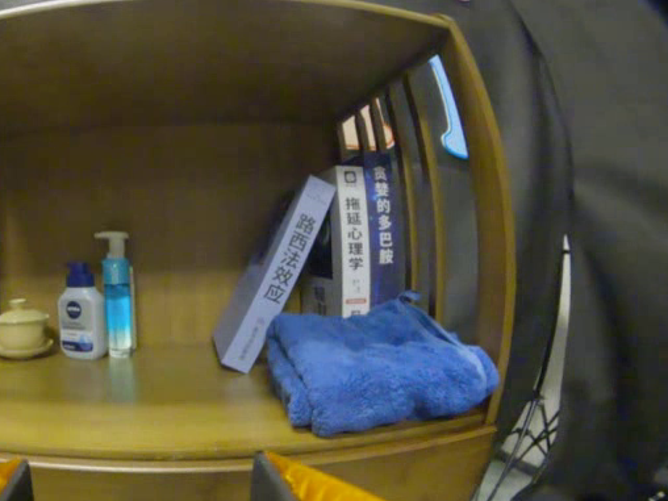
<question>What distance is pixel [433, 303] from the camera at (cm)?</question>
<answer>roughly 42.6 centimetres</answer>
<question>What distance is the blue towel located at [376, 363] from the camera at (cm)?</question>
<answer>roughly 31.0 centimetres</answer>
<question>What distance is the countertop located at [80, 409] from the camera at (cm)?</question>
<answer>roughly 29.3 centimetres</answer>
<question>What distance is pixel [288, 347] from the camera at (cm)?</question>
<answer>roughly 35.5 centimetres</answer>
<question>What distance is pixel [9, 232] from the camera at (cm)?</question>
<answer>roughly 49.4 centimetres</answer>
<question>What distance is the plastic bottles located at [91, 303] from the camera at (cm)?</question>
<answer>roughly 45.3 centimetres</answer>
